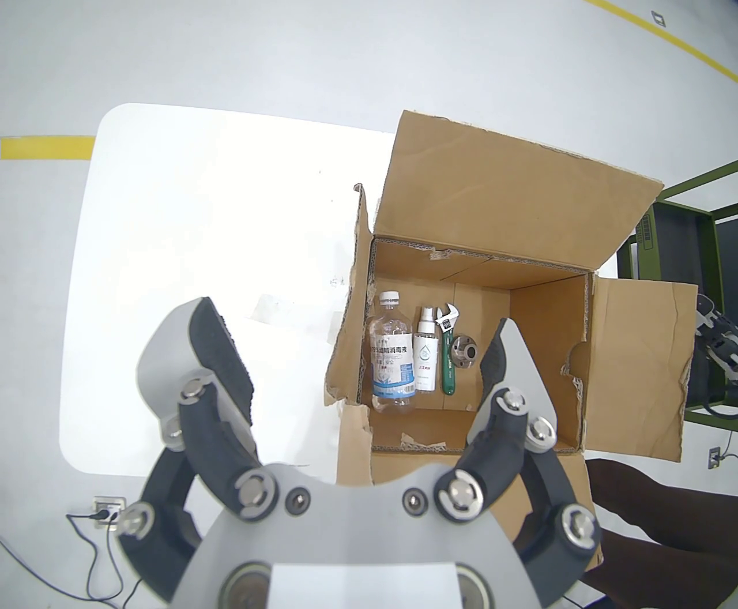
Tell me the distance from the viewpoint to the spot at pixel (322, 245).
461 millimetres
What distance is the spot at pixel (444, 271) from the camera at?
412 millimetres
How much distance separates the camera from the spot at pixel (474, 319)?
488 millimetres
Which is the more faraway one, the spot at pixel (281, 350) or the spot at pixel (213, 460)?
the spot at pixel (281, 350)
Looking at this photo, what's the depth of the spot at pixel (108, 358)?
396 millimetres
